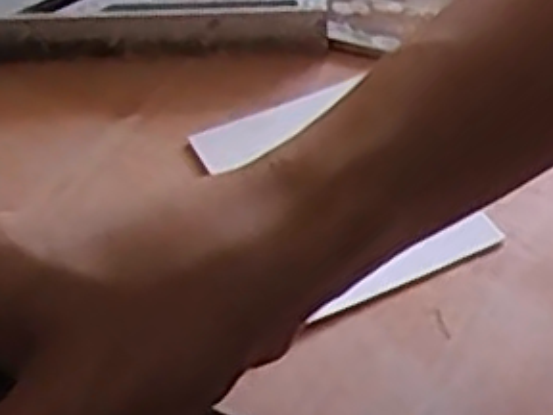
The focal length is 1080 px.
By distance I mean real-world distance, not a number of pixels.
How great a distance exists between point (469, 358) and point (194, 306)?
11.1 centimetres

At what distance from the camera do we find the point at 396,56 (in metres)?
0.289

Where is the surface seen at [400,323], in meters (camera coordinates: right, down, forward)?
(0.040, 0.037, 0.346)

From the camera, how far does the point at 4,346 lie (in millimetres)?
269

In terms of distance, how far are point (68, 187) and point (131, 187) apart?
0.023m

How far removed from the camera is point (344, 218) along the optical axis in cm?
27.1

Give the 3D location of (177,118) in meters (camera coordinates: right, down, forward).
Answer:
(-0.039, -0.036, 0.434)

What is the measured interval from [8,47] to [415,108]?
23.6cm

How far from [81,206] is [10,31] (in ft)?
0.305

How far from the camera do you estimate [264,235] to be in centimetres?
26.5

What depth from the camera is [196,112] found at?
0.437m

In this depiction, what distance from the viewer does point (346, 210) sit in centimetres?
27.1

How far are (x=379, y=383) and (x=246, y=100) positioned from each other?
6.02 inches

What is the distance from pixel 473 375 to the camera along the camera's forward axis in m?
0.331

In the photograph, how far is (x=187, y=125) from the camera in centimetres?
43.2

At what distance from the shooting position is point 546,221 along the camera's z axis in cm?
37.6

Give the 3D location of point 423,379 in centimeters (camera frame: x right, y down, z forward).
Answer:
(4.5, 5.3, 33.1)
